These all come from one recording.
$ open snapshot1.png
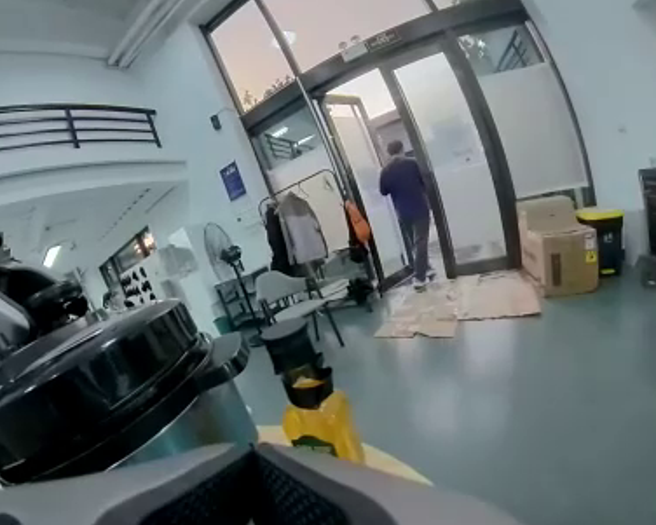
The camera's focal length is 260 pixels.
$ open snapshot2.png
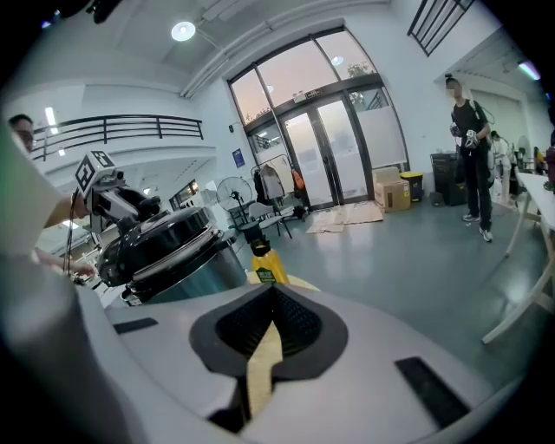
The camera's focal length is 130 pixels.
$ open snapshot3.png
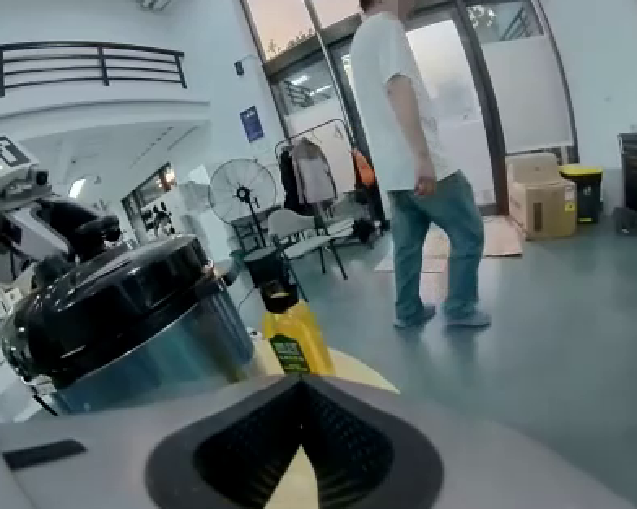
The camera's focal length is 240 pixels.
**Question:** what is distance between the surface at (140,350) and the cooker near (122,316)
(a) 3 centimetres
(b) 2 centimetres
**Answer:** a

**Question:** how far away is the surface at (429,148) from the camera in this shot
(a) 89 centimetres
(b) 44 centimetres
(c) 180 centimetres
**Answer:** a

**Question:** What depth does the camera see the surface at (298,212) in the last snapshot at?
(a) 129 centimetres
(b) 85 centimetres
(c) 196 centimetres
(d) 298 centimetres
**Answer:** d

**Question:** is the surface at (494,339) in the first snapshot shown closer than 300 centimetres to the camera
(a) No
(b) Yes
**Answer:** b

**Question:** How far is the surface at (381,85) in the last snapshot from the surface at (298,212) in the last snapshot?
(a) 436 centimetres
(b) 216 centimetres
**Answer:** b

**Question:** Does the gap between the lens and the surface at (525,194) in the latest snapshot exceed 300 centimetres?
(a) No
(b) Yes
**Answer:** a

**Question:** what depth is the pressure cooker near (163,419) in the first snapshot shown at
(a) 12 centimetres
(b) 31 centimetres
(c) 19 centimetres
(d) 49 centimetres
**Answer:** a

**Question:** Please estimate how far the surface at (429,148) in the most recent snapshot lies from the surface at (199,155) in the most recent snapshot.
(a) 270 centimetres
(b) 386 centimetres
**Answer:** b

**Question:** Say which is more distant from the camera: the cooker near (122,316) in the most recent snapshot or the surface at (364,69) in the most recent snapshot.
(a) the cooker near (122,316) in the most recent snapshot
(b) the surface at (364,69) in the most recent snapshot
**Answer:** b

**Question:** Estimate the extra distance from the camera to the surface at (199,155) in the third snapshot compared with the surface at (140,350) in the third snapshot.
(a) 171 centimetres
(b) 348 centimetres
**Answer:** b

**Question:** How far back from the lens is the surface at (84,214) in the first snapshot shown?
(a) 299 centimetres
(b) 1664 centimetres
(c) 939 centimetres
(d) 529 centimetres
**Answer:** a

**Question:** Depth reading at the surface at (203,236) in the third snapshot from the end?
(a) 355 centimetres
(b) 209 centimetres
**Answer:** a

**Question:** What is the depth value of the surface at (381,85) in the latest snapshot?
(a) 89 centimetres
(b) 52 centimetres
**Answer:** a

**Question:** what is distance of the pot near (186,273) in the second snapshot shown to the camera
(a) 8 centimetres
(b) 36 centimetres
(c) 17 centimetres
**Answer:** c

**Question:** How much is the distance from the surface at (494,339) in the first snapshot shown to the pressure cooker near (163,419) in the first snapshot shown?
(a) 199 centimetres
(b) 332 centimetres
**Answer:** a

